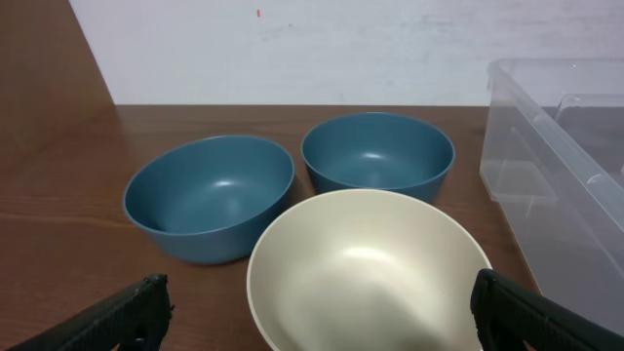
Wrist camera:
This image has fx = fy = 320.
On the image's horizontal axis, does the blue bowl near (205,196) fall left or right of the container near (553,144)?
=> left
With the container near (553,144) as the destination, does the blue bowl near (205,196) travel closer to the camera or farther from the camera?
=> closer
